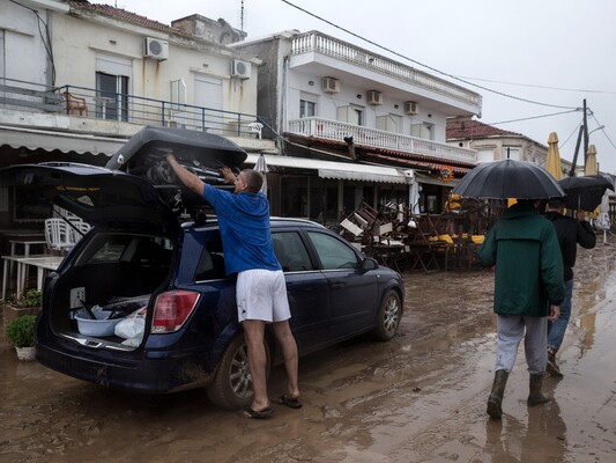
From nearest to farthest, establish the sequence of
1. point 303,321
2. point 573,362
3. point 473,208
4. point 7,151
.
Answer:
point 303,321, point 573,362, point 7,151, point 473,208

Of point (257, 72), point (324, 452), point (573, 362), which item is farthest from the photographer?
point (257, 72)

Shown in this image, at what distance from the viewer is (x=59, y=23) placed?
43.0ft

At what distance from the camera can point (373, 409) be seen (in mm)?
4270

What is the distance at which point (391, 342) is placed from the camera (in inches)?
250

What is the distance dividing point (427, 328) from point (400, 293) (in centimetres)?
102

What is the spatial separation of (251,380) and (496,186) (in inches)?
95.6

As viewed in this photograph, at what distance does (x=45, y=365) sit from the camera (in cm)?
425

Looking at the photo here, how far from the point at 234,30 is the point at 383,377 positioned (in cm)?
1875

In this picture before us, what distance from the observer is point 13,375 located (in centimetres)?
507

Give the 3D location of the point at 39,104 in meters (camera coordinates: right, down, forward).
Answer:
(-5.82, -2.75, 11.65)

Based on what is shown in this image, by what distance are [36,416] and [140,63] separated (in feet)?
41.2

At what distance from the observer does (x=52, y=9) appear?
1279 centimetres

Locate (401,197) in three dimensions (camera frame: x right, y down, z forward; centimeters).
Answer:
(387, -141, 2203)

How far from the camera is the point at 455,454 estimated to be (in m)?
3.51

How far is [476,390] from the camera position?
15.6 feet

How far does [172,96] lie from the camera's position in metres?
15.4

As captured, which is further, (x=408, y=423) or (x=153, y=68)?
(x=153, y=68)

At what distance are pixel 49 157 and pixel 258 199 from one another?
396 inches

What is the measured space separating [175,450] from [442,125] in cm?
2496

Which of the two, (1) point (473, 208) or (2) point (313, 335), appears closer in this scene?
(2) point (313, 335)

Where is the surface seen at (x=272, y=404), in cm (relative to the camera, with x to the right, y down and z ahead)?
(-29, 138, 428)

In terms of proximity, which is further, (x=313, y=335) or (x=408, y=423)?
(x=313, y=335)
